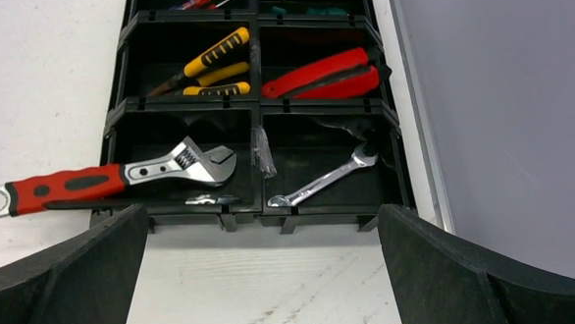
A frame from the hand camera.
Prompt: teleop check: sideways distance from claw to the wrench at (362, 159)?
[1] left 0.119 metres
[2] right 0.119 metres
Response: 2

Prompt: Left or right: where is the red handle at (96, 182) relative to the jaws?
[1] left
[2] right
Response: 1

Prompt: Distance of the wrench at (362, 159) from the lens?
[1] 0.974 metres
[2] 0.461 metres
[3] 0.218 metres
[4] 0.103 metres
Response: 2

